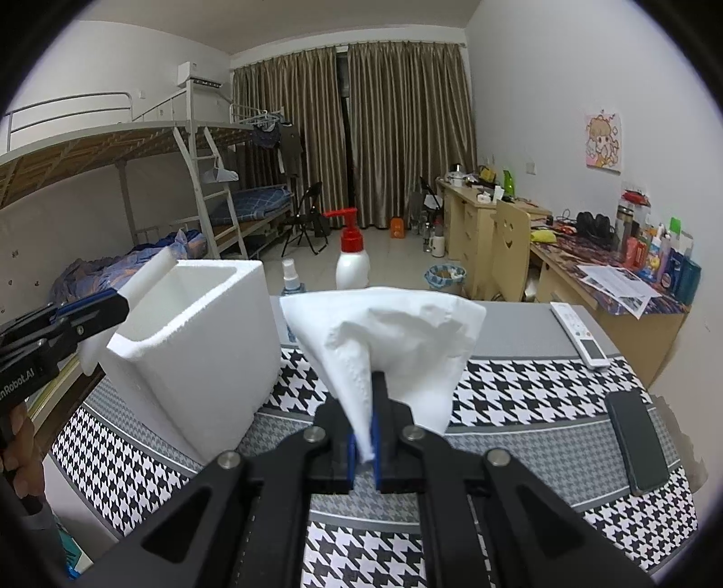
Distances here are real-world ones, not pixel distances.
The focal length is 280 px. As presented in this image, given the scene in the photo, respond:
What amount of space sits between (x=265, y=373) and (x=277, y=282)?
2202mm

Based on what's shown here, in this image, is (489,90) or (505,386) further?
(489,90)

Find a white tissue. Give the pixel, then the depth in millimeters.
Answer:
(384, 334), 107 millimeters

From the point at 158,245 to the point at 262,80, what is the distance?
303.5cm

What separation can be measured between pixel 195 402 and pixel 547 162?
2.174 meters

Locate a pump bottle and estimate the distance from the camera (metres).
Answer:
(352,262), 0.329 metres

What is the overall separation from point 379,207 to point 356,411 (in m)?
3.789

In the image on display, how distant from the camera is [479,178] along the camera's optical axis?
248.1 centimetres

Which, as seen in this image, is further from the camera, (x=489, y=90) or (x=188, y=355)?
(x=489, y=90)

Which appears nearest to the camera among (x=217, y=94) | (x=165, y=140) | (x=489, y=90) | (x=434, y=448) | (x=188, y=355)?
(x=434, y=448)

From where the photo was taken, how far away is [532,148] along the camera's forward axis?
61.67 inches

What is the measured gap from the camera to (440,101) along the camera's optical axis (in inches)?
109.55

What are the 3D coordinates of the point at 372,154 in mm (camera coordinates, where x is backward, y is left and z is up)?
(-3284, -142, 2027)

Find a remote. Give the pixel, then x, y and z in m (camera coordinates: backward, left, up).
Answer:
[580,334], at (-0.360, -0.372, -0.046)

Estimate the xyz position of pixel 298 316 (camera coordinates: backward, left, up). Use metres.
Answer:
(-0.119, 0.027, -0.004)

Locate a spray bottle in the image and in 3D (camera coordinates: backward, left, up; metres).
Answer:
(291, 278), at (-0.386, 0.099, 0.042)

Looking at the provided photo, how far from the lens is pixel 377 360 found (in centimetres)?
10.7

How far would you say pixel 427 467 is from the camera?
0.062 meters

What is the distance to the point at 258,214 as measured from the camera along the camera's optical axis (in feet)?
9.385

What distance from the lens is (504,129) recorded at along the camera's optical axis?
201.5cm

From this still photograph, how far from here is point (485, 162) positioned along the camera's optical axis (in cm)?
275.2

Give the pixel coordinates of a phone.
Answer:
(635,441)
